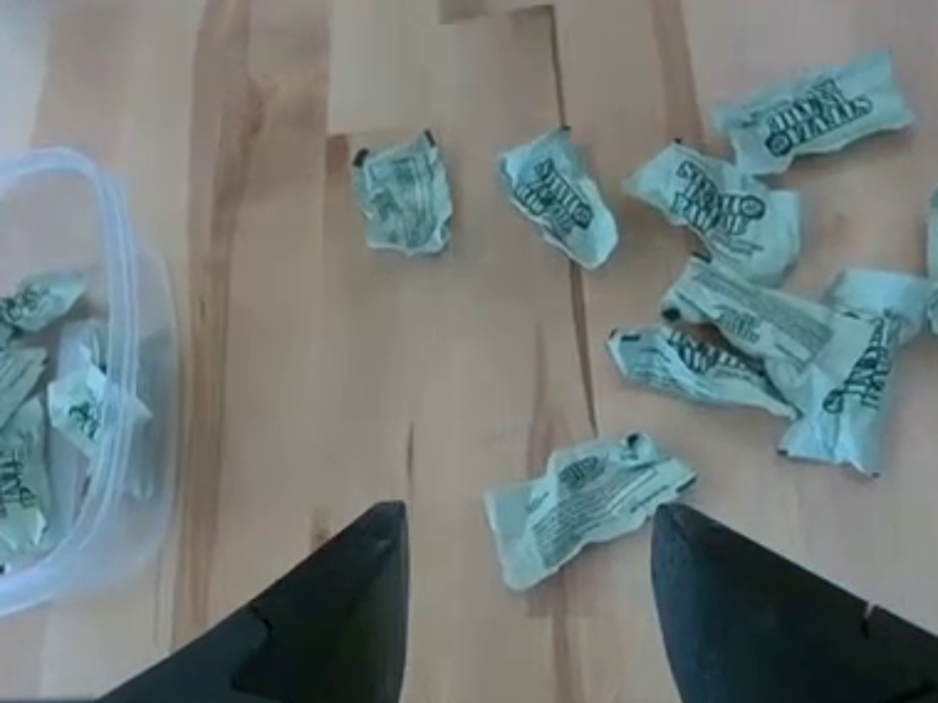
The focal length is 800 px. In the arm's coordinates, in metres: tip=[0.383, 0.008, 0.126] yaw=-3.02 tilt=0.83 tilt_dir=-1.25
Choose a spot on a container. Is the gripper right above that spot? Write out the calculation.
Container: at (25, 219)
Where the gripper would land: (593, 662)
Offset right in the picture ≈ -0.208 m
Offset up in the picture ≈ 0.171 m
Picture right, in the arm's axes = (cos(yaw), sin(yaw)) = (cos(-3.02), sin(-3.02)) = (-0.993, -0.121)
Picture up, in the arm's axes = (-sin(yaw), cos(yaw)) = (0.121, -0.993)
Move = offset right × picture right + offset up × picture up = -0.208 × (-0.993, -0.121) + 0.171 × (0.121, -0.993) = (0.227, -0.145) m
Goal = tip + move = (0.383, 0.008) + (0.227, -0.145) = (0.610, -0.137) m
Distance to move = √(0.227² + (-0.145)²) = 0.269 m
Lined up (within 0.02 m)? 0.269 ≥ 0.02, so no
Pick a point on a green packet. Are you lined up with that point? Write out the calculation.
Green packet: at (840, 105)
Where the gripper would land: (593, 662)
Offset right in the picture ≈ 0.088 m
Offset up in the picture ≈ 0.157 m
Picture right, in the arm's axes = (cos(yaw), sin(yaw)) = (cos(-3.02), sin(-3.02)) = (-0.993, -0.121)
Picture up, in the arm's axes = (-sin(yaw), cos(yaw)) = (0.121, -0.993)
Move = offset right × picture right + offset up × picture up = 0.088 × (-0.993, -0.121) + 0.157 × (0.121, -0.993) = (-0.068, -0.167) m
Goal = tip + move = (0.383, 0.008) + (-0.068, -0.167) = (0.315, -0.159) m
Distance to move = √((-0.068)² + (-0.167)²) = 0.180 m
Lined up (within 0.02 m)? 0.180 ≥ 0.02, so no
